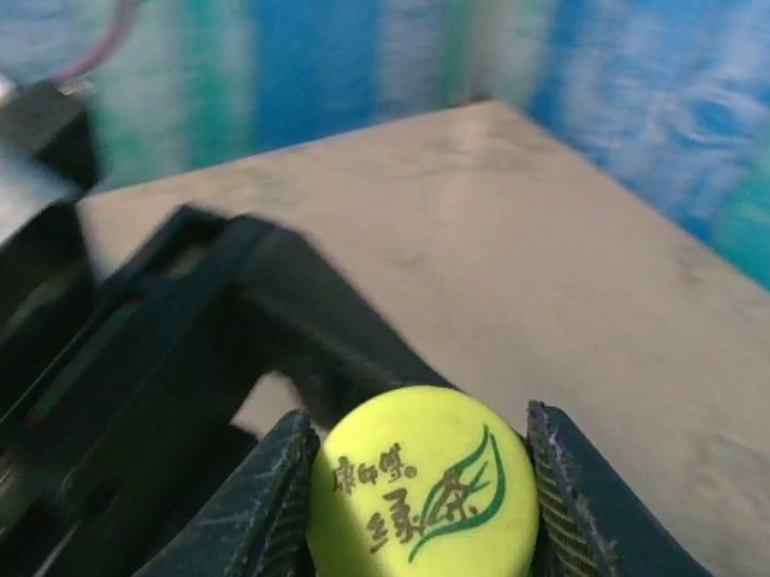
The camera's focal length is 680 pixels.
### Determine how far the end effector tips are from the yellow-green cap.
Around 18 millimetres.

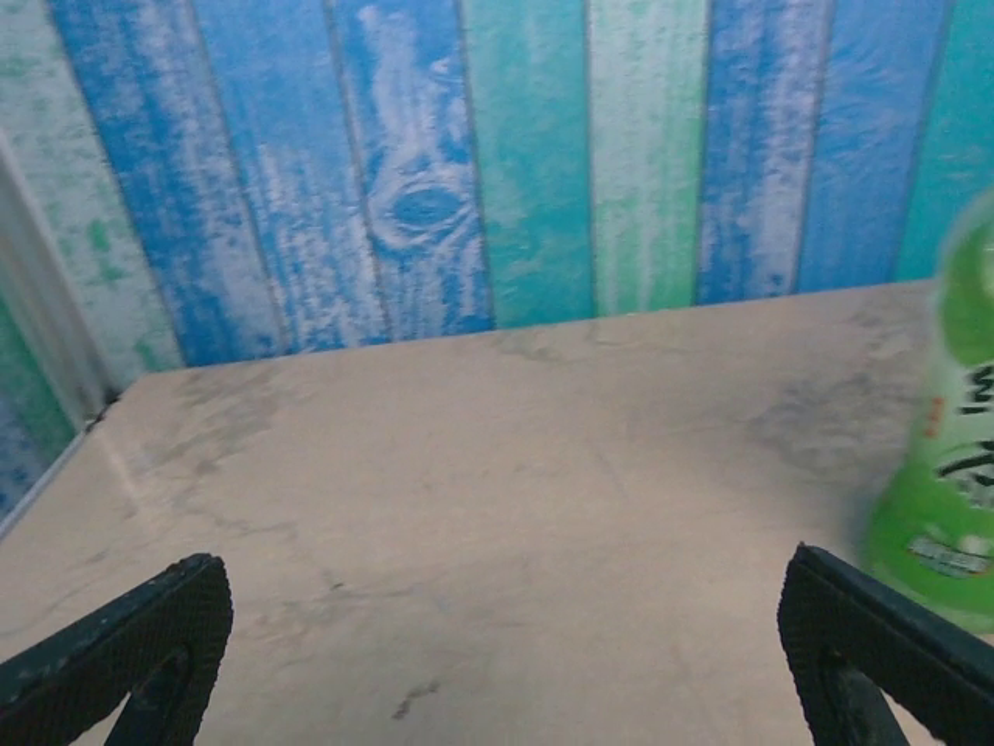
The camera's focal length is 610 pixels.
### Determine how far the end effector tips are from the green bottle.
Around 232 millimetres.

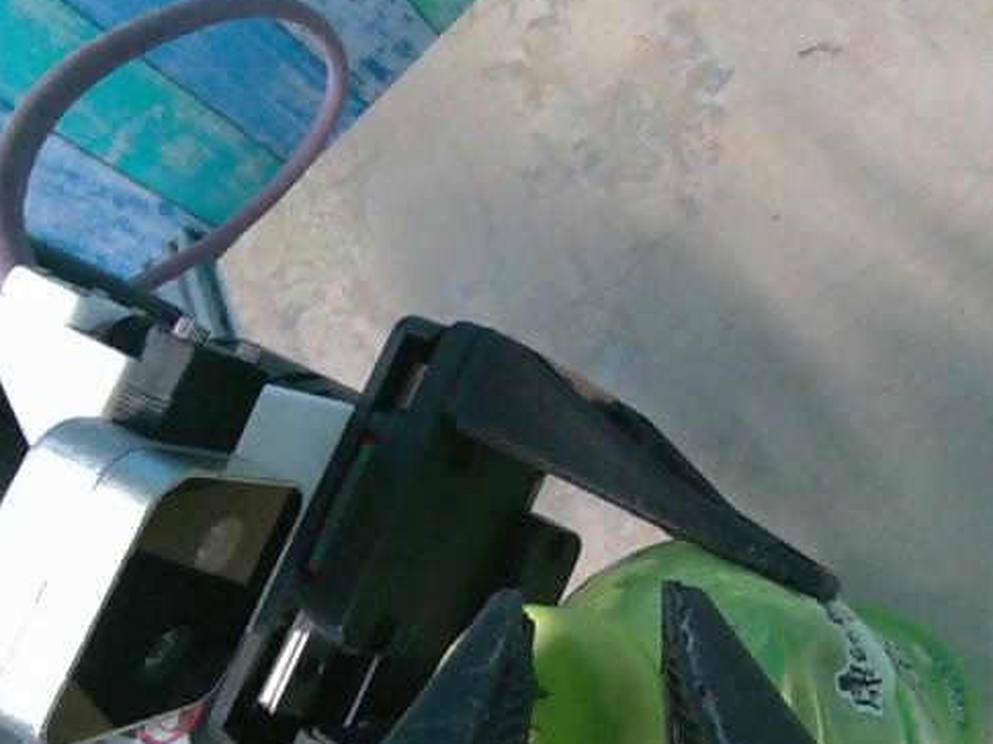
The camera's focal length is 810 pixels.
### Determine how far the end effector tips are from the green bottle.
Around 69 millimetres.

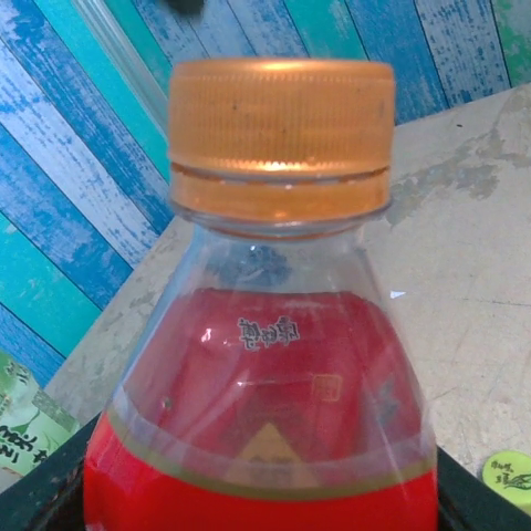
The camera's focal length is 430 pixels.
### Determine how far the end effector tips are from the red bottle.
Around 43 millimetres.

